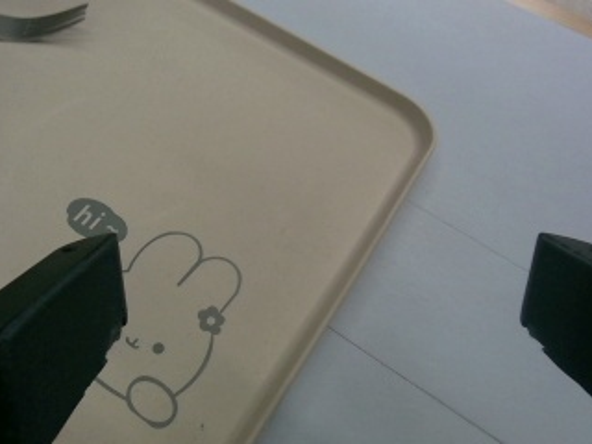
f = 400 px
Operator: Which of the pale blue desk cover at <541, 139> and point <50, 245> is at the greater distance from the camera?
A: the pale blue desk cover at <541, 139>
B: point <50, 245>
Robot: A
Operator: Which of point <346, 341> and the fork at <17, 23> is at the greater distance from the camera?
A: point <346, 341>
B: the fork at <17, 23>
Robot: B
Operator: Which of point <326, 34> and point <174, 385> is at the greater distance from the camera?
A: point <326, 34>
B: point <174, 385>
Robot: A
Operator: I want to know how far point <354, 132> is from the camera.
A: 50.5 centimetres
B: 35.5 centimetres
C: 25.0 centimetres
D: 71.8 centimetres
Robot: C
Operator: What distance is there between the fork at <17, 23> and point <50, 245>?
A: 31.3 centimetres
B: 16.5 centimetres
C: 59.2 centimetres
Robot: B
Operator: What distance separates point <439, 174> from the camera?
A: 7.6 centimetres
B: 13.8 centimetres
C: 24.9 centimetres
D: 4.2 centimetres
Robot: C
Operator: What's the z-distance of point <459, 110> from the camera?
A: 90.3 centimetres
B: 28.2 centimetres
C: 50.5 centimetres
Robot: B
